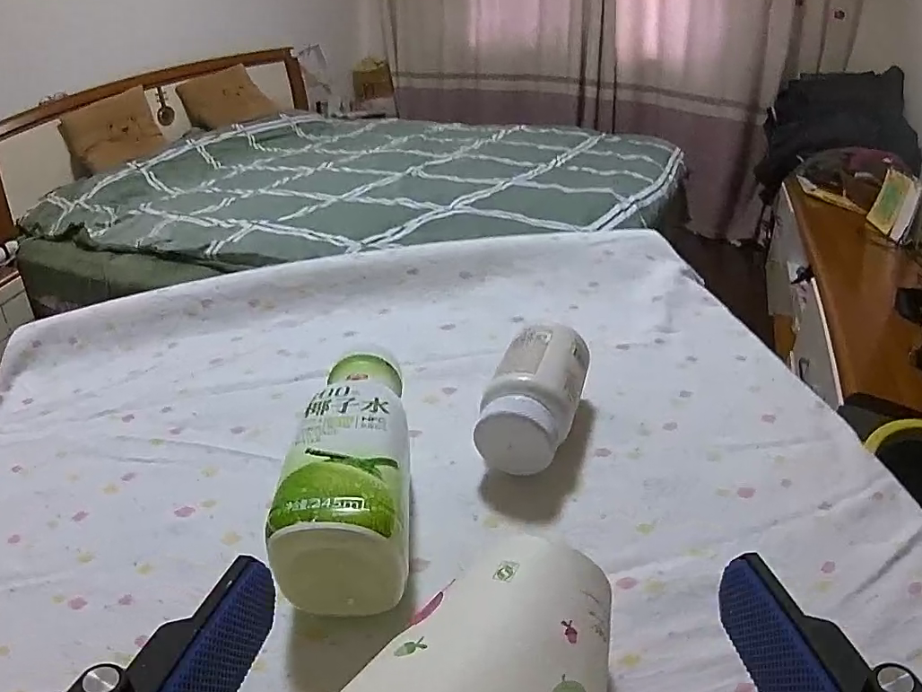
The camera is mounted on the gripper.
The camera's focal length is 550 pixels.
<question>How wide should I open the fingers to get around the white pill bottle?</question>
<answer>approx. 4.5 cm</answer>
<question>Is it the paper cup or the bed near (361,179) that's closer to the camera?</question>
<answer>the paper cup</answer>
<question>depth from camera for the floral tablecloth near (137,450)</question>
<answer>approx. 28.5 cm</answer>
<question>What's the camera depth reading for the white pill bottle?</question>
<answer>approx. 26.3 cm</answer>
